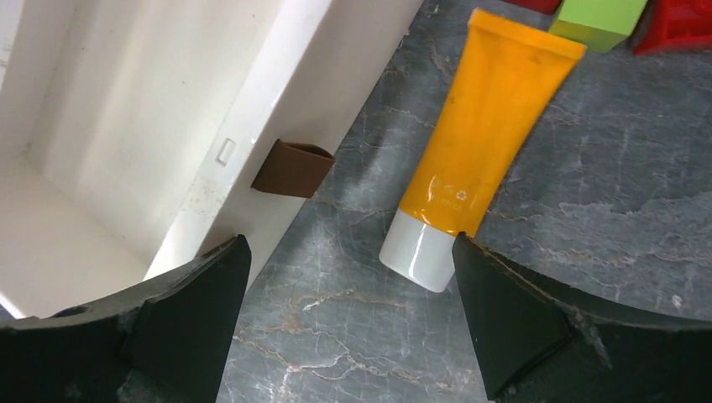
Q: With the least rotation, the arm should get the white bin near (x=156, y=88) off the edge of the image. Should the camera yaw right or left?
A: right
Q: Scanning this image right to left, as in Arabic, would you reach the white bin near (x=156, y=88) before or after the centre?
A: after
